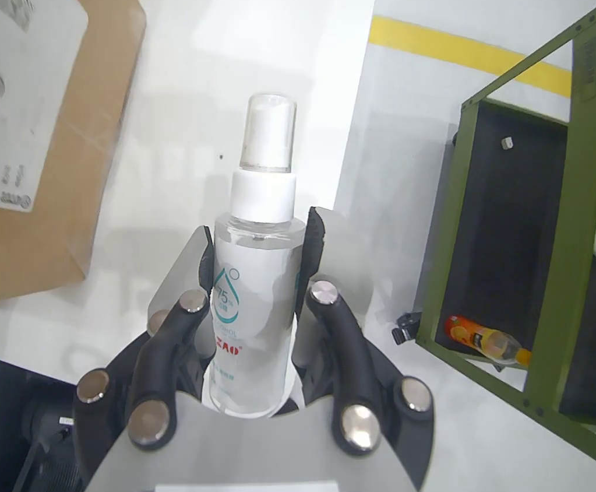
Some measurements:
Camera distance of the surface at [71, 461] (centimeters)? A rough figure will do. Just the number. 50
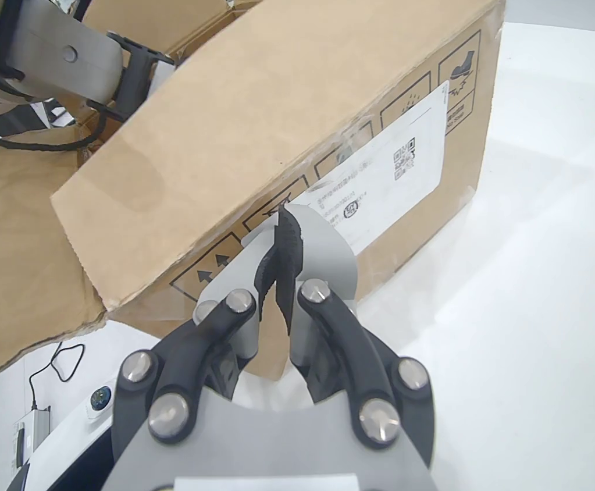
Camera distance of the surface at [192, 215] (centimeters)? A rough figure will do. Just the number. 12
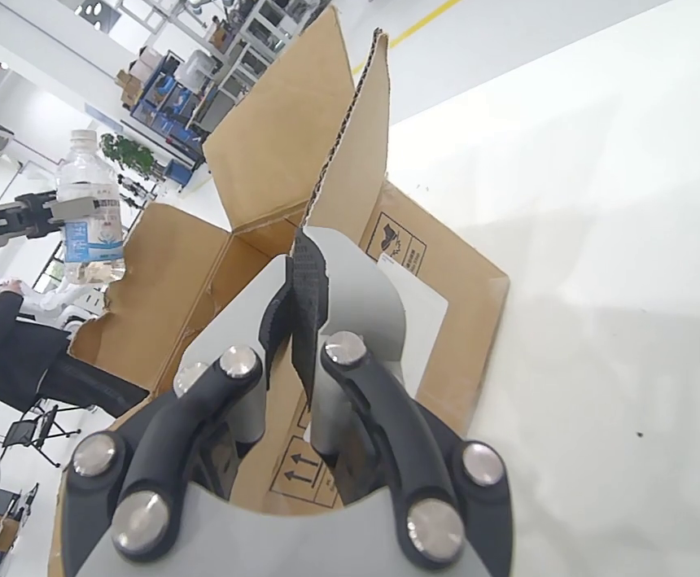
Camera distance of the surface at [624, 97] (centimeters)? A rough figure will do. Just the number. 34
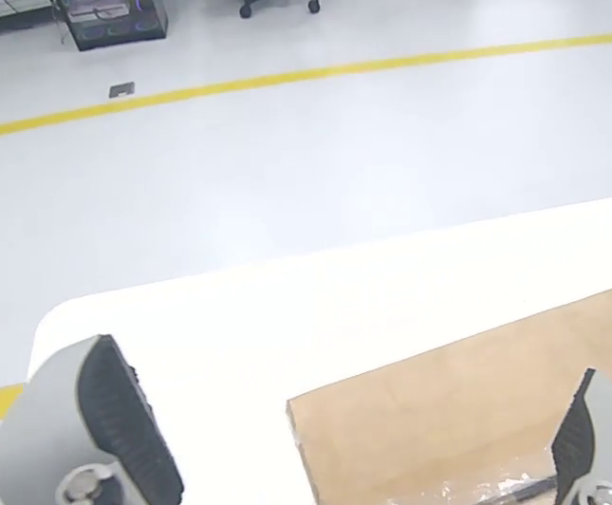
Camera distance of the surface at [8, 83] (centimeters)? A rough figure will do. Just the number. 255
